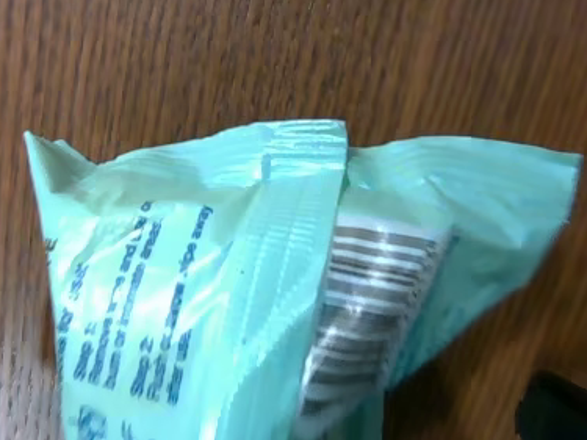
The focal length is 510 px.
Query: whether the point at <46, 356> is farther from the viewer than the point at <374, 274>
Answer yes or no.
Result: yes
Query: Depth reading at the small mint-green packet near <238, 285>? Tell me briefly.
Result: 6.2 centimetres.
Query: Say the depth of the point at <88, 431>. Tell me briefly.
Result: Around 6.1 centimetres.
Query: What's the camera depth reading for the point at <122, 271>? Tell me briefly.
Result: About 6.3 centimetres from the camera.
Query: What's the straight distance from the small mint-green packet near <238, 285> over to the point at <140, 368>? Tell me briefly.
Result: The distance is about 1.5 centimetres.
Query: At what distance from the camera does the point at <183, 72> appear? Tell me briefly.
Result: The point at <183, 72> sits about 9.5 centimetres away.
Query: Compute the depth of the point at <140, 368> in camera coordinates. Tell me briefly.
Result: Roughly 6.0 centimetres.
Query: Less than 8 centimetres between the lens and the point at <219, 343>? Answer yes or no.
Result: yes
